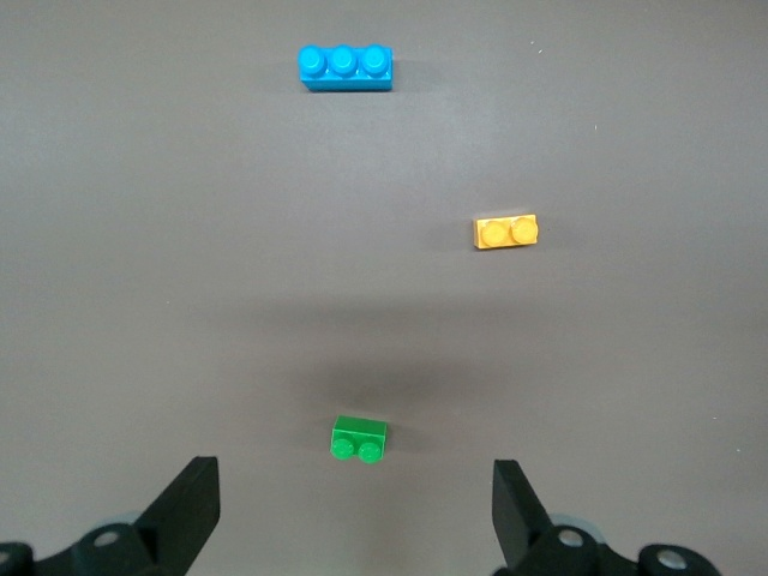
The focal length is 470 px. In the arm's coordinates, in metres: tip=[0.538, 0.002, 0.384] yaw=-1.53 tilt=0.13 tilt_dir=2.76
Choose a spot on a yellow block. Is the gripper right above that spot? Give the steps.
Yellow block: at (508, 231)
Spot straight below the gripper: (396, 276)
Offset right in the picture ≈ 0.118 m
Offset up in the picture ≈ 0.054 m
Picture right, in the arm's axes = (cos(yaw), sin(yaw)) = (cos(-1.53), sin(-1.53)) = (0.041, -0.999)
Picture up, in the arm's axes = (-sin(yaw), cos(yaw)) = (0.999, 0.041)
Move = offset right × picture right + offset up × picture up = 0.118 × (0.041, -0.999) + 0.054 × (0.999, 0.041) = (0.059, -0.116) m
Target = tip + move = (0.538, 0.002) + (0.059, -0.116) = (0.597, -0.114) m
Distance to move = √(0.059² + (-0.116)²) = 0.130 m
Lined up (within 0.02 m)? 0.130 ≥ 0.02, so no
